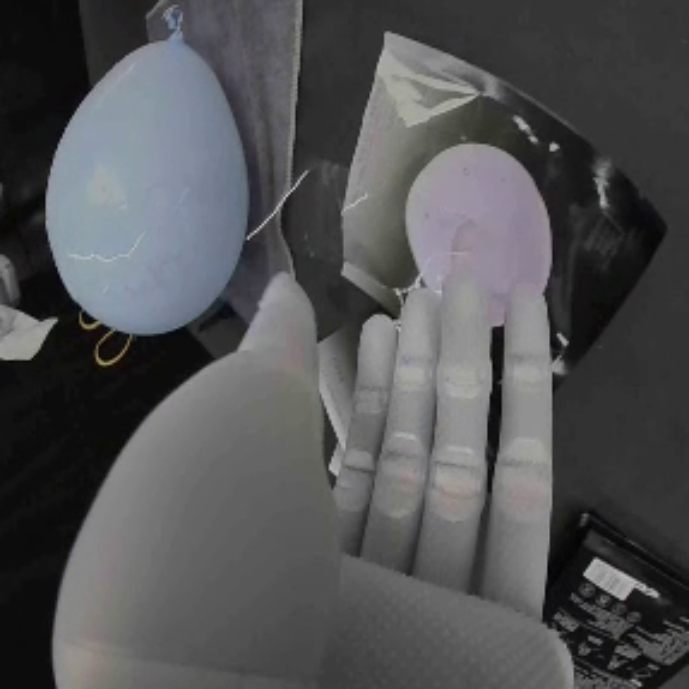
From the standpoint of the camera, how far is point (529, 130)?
0.437 feet

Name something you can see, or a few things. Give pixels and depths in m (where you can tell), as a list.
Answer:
- flat black box [634,591]
- pale blue balloon [150,181]
- dark foil packet [430,87]: 0.161 m

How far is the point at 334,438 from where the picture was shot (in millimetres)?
372

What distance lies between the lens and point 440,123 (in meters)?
0.16

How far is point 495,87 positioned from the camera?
136 mm

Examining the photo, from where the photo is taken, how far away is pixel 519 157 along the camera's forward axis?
0.461 feet

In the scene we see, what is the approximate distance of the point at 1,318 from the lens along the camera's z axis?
0.33 meters

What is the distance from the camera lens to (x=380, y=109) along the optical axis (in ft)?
0.58

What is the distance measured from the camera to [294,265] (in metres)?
0.30
